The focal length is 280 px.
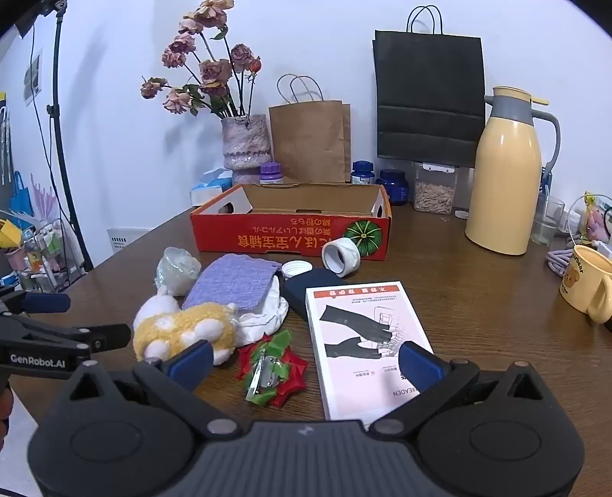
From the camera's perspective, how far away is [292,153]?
2.295 ft

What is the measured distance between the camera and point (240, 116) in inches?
24.85

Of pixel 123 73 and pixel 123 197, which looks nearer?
pixel 123 73

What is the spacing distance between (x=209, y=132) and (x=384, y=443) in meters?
0.960

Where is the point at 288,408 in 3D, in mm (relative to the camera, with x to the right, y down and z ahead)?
(-15, 110, 216)

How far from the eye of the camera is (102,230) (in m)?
1.192

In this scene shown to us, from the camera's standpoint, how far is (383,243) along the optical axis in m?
0.411

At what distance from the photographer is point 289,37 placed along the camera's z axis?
58.0cm

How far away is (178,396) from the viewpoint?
0.064 meters

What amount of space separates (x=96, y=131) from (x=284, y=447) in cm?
145.4

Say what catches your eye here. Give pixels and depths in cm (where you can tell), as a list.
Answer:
- cup (587, 282)
- knitted cloth (233, 282): 33.4 cm
- vase (247, 143): 66.7 cm
- table (477, 306): 31.8 cm
- cardboard box (291, 229): 42.7 cm
- tape roll (340, 257)

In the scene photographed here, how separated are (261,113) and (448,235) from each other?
0.608m

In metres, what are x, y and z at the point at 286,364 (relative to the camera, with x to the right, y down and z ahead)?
(-0.016, 0.069, 0.213)

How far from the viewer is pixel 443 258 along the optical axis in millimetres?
433

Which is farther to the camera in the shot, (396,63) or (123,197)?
(123,197)

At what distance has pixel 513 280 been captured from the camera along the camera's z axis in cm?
36.5

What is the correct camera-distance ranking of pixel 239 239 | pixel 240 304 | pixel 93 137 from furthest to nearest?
1. pixel 93 137
2. pixel 239 239
3. pixel 240 304

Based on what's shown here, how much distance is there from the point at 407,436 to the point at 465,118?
665 mm
